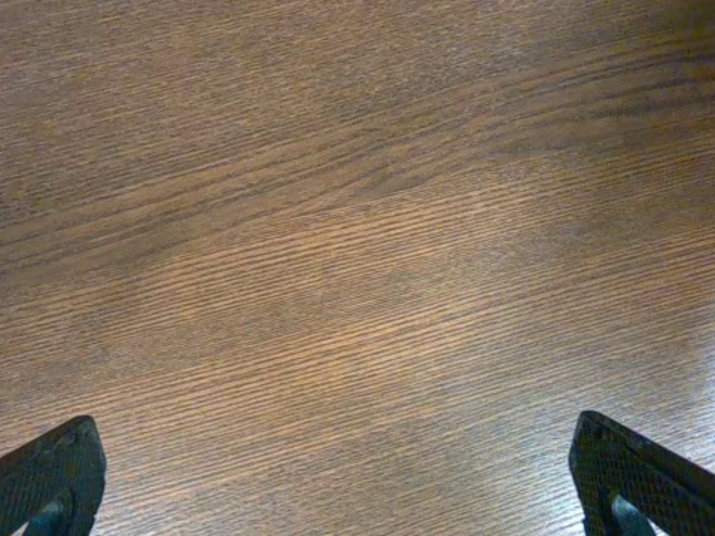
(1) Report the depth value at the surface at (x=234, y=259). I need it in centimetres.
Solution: Around 21.1 centimetres
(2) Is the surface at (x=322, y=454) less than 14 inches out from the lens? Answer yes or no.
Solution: Yes
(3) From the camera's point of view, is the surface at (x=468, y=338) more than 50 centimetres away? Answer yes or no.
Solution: No
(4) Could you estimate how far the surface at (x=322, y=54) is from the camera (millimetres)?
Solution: Around 225 millimetres
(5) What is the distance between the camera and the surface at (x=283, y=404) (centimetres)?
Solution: Around 20.7 centimetres
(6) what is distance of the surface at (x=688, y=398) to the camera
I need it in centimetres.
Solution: Around 22.7 centimetres
